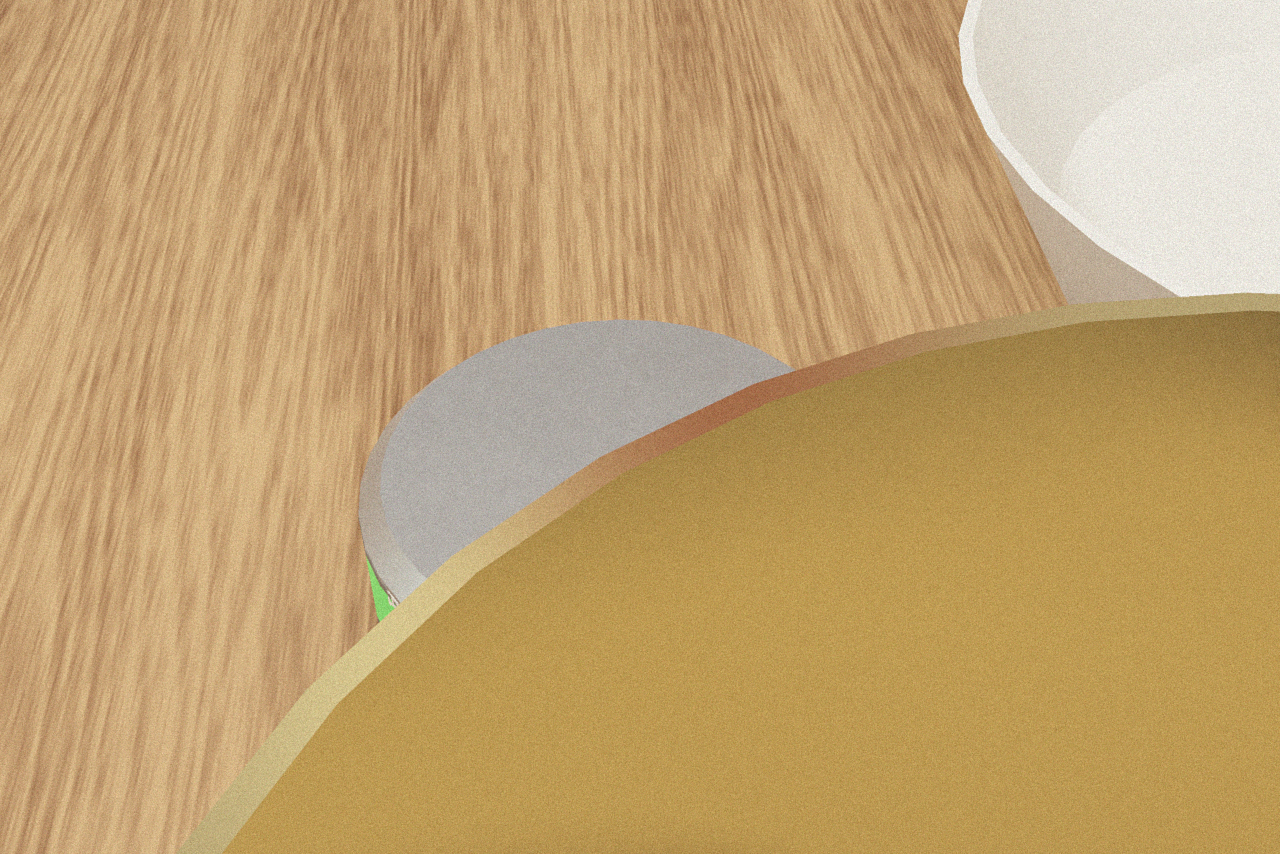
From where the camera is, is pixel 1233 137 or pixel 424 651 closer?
pixel 424 651

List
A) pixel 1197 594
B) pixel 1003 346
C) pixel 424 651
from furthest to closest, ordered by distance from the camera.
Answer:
pixel 1197 594
pixel 1003 346
pixel 424 651

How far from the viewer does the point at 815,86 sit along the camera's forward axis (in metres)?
0.425

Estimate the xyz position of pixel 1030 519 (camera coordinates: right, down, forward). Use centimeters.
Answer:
(4.2, 1.0, 17.4)

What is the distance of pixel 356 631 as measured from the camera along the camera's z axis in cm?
28.3

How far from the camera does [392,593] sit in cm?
24.8

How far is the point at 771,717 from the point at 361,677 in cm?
6.6

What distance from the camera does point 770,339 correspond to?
1.128ft

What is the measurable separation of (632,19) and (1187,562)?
1.021 ft

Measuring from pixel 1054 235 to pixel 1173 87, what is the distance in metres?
0.126

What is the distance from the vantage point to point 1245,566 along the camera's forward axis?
7.12 inches

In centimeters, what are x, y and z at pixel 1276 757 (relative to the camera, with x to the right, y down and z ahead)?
(7.9, 4.1, 20.0)

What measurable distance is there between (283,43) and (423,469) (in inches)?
8.99

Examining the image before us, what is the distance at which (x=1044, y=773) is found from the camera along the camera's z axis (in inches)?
8.02

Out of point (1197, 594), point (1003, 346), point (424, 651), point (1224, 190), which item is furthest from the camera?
point (1224, 190)

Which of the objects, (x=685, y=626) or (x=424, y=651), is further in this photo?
(x=685, y=626)

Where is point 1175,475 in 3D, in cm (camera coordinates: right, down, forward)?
(5.8, 0.5, 17.3)

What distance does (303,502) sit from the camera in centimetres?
30.8

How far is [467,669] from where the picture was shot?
13.8cm

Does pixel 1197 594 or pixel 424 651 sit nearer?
pixel 424 651

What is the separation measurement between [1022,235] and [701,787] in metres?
0.225

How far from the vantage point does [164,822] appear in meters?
0.254

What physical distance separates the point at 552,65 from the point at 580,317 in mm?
114
